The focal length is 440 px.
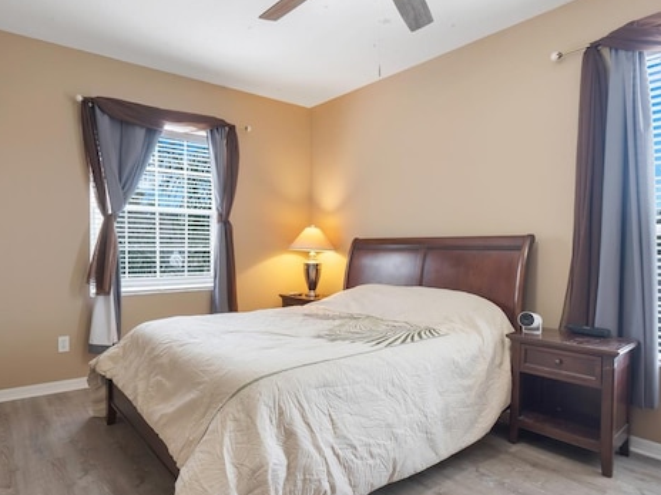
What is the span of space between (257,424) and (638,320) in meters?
2.21

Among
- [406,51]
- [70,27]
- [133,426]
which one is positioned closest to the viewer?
[133,426]

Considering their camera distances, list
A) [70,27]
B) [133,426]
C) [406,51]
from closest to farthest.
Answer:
[133,426] → [70,27] → [406,51]

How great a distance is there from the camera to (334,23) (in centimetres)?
308

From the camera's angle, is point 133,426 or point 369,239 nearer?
point 133,426

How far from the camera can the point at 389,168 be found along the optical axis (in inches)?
159

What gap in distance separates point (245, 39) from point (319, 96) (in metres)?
1.39

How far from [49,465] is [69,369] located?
51.7 inches

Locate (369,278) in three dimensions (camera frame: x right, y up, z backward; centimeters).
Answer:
(33, -27, -387)

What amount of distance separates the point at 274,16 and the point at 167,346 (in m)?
1.86

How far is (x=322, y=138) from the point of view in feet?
15.5

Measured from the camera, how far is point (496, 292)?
3079mm

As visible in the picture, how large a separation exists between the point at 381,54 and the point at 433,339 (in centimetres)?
237

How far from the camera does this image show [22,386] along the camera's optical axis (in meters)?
3.03

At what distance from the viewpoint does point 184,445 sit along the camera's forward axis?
1.63 metres

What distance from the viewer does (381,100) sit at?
4.12 m

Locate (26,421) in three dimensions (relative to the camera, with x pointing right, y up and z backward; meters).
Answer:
(-1.95, -1.12, -2.61)

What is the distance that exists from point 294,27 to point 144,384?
2555mm

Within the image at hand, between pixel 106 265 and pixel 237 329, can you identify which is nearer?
pixel 237 329

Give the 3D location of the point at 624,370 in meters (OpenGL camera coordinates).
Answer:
(1.54, -0.65, -2.51)

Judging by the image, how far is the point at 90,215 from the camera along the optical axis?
132 inches

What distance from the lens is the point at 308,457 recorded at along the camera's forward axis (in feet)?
5.29
